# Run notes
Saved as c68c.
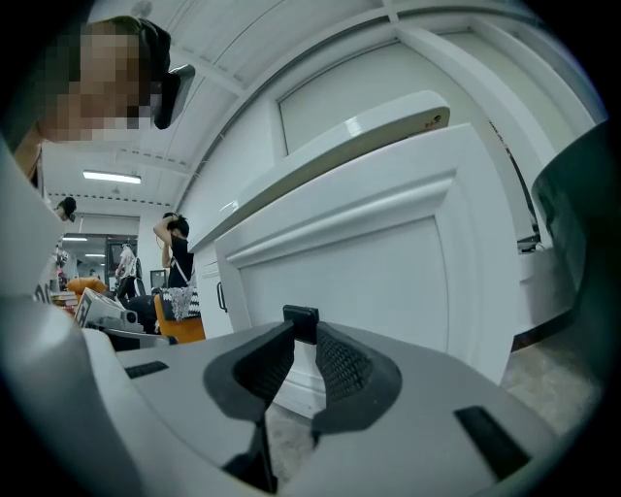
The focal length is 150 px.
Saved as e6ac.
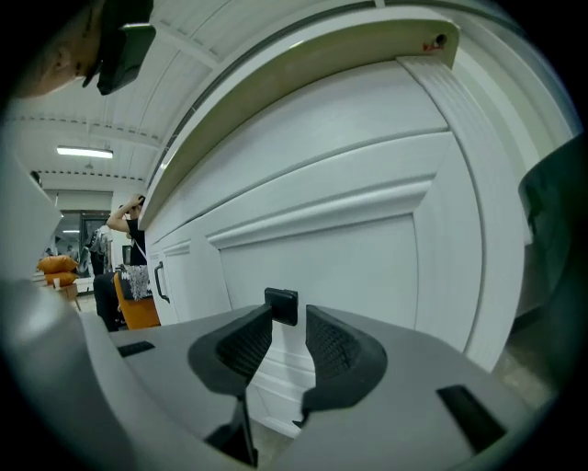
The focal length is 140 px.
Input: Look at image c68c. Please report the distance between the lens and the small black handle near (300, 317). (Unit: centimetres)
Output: 10.8
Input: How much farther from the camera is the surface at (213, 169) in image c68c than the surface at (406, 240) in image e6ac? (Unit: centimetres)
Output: 168.8
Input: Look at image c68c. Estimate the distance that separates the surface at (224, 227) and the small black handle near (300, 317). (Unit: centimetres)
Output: 43.2
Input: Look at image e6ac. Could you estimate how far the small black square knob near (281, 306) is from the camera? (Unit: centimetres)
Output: 11.0
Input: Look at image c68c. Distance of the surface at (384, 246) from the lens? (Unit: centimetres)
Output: 9.3
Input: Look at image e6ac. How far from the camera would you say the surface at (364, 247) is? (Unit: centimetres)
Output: 8.7
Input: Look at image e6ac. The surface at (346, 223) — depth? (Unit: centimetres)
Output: 9.1
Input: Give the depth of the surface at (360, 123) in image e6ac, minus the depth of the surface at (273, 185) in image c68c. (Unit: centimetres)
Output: -20.2
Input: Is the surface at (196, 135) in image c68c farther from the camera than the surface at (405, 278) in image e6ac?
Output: yes
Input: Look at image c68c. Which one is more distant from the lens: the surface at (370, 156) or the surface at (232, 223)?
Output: surface at (232, 223)
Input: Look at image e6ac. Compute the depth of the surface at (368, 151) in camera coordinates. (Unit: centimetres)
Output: 7.8
